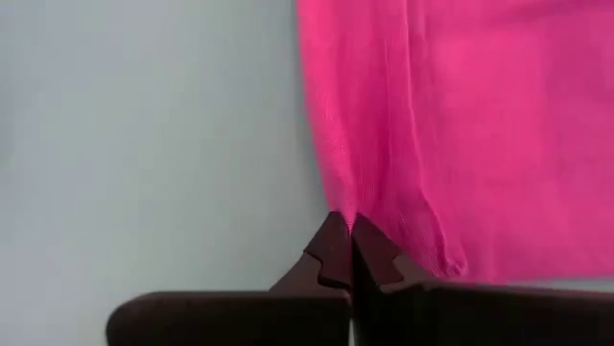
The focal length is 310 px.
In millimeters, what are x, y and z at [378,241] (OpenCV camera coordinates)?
(18, 17, 81)

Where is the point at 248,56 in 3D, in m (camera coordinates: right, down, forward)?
(-0.037, -0.072, 0.189)

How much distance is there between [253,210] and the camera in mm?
156

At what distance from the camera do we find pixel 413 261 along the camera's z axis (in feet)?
0.230

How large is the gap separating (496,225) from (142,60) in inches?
8.80

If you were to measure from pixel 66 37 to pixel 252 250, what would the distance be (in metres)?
0.212

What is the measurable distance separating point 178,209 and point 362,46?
0.395ft

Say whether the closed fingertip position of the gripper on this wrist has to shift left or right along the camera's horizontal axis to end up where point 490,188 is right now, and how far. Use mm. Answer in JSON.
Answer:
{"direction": "right", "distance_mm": 64}

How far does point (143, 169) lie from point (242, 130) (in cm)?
6.1

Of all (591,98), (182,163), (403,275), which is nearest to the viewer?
(403,275)

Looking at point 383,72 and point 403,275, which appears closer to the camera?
point 403,275

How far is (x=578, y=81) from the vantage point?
0.126 metres

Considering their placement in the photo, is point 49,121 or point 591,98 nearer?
point 591,98

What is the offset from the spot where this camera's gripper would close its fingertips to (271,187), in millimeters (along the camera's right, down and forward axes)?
(-30, -12, 49)

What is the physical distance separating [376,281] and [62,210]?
19.2cm

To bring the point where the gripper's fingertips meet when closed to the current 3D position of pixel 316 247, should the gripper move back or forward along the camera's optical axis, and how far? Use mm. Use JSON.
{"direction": "back", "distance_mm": 31}

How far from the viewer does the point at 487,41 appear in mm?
130

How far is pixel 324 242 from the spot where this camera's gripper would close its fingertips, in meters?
0.030

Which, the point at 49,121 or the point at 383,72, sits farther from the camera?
the point at 49,121

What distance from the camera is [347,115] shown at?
13.0 cm

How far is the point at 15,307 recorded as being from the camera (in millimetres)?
162

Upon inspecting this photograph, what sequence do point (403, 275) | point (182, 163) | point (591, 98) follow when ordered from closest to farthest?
point (403, 275)
point (591, 98)
point (182, 163)

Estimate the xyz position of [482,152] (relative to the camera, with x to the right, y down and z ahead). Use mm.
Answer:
(71, -9, 129)

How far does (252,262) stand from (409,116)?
9.6cm

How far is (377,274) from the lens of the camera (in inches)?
2.57

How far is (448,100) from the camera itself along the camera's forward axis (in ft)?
0.428

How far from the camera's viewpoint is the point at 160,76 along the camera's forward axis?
0.197m
